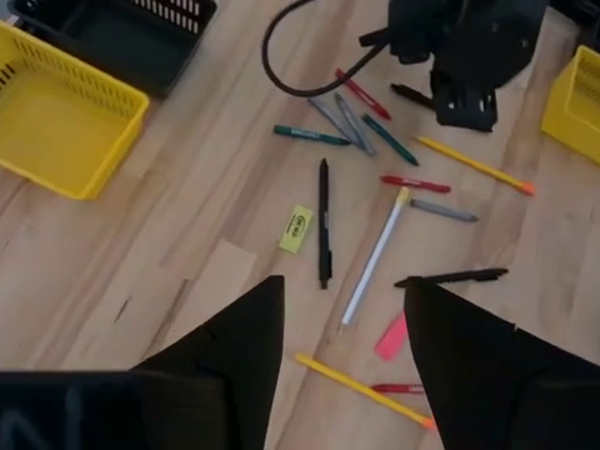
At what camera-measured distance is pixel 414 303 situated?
97 millimetres

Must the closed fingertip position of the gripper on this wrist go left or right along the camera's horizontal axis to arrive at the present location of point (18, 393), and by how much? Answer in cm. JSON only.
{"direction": "left", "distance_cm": 3.9}

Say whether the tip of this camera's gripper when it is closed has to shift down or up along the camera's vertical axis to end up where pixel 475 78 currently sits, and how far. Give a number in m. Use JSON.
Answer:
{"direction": "up", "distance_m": 0.135}

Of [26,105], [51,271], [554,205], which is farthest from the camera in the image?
[554,205]

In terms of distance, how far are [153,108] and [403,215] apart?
295mm

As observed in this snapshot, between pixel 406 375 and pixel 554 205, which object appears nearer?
pixel 406 375

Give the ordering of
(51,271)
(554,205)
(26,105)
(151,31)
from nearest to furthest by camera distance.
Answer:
(51,271) → (26,105) → (151,31) → (554,205)

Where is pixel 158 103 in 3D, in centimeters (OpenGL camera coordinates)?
(-14.9, 12.8, -43.1)

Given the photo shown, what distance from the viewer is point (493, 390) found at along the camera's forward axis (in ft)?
0.21

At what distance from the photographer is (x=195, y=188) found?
41.7 centimetres

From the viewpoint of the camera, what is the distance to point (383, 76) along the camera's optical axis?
1.643 ft

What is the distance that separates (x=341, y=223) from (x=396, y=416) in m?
0.21

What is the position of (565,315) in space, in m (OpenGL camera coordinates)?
(0.323, -0.110, -0.476)

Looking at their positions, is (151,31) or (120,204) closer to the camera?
(120,204)

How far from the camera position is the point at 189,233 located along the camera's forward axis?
1.327 ft

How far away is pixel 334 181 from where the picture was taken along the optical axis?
0.45 metres

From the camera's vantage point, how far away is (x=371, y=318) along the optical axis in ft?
1.39

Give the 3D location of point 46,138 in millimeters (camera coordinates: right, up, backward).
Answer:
(-242, 83, -394)

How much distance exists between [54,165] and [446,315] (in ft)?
1.35

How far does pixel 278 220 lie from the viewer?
427 mm

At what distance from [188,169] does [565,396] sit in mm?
407

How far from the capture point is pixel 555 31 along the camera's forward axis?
589 millimetres

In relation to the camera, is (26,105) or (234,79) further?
(234,79)

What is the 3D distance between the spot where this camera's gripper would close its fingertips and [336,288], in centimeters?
31.8

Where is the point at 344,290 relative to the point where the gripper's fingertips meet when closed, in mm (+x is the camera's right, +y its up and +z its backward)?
(33, -49, -315)

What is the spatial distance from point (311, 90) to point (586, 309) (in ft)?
1.42

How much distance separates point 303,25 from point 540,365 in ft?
1.67
